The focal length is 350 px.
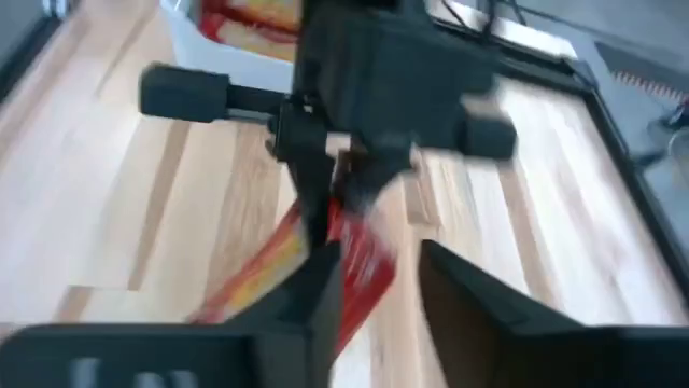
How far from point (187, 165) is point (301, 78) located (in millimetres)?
186

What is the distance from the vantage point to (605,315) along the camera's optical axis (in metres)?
0.371

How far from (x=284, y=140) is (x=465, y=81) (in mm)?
81

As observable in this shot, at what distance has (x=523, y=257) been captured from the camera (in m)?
0.376

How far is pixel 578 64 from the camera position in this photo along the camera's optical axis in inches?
23.96

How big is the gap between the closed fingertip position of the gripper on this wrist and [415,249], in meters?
0.237

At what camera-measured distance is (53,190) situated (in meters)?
0.263

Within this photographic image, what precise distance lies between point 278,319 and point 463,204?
14.01 inches

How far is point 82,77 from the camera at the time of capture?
1.047 feet

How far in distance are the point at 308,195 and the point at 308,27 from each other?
0.081m

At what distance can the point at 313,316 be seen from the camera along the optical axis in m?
0.063

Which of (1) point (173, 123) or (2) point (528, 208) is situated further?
(2) point (528, 208)

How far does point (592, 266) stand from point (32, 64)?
61.0 centimetres

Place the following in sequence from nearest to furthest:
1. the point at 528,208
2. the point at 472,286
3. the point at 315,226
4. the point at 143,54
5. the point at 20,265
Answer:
the point at 472,286
the point at 315,226
the point at 20,265
the point at 143,54
the point at 528,208

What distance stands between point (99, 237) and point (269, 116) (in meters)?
0.182

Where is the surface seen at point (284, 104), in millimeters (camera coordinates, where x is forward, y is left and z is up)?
(162, 30, 43)

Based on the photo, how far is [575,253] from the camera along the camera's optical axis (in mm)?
403

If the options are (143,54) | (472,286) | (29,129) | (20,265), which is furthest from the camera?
(143,54)

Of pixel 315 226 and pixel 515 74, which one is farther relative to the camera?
pixel 515 74

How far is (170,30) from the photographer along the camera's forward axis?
0.316 m

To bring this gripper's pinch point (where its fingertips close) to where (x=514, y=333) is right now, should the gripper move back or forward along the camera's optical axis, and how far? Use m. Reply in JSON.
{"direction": "back", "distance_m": 0.053}

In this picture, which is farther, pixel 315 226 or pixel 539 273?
pixel 539 273

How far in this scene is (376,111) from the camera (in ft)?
0.420

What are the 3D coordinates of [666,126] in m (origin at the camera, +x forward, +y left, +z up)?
(2.608, -2.407, 0.526)

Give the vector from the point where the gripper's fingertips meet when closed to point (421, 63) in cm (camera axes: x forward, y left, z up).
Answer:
(0.9, -1.4, 6.4)

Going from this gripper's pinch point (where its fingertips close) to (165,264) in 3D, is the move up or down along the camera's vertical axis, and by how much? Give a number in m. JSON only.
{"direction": "down", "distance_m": 0.033}

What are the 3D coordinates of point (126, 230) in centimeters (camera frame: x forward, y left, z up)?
(26.6, 17.2, -2.6)
